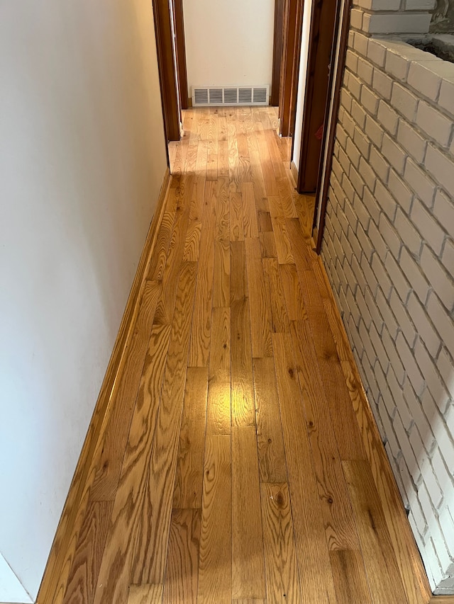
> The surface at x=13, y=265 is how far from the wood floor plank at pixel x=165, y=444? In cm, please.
It comes to 80.4 centimetres.
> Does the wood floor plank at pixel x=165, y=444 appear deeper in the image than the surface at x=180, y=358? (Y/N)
N
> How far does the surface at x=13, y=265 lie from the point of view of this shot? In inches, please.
Its depth is about 62.3 inches.
